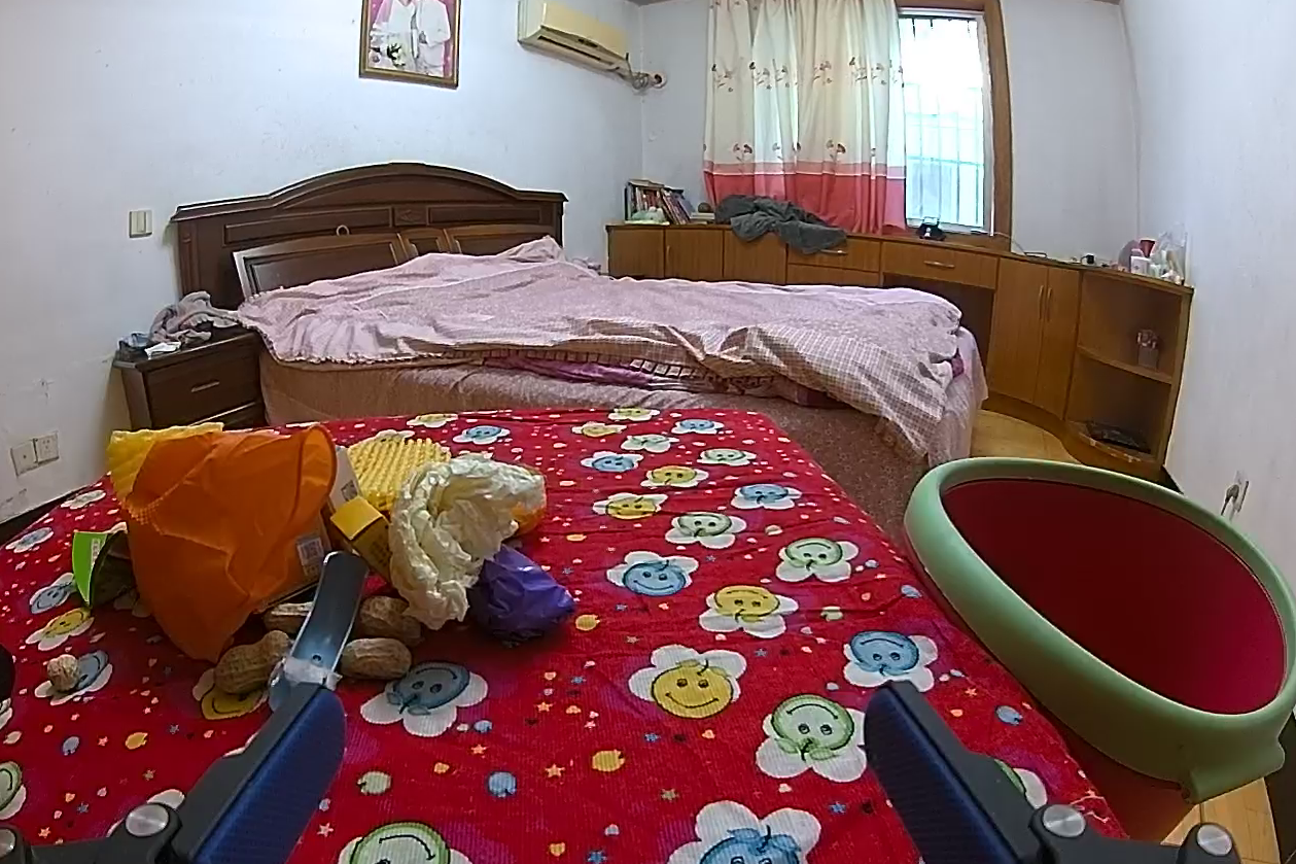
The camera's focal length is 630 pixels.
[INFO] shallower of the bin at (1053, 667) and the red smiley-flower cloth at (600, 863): The red smiley-flower cloth
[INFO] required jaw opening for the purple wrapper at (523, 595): 3.3 cm
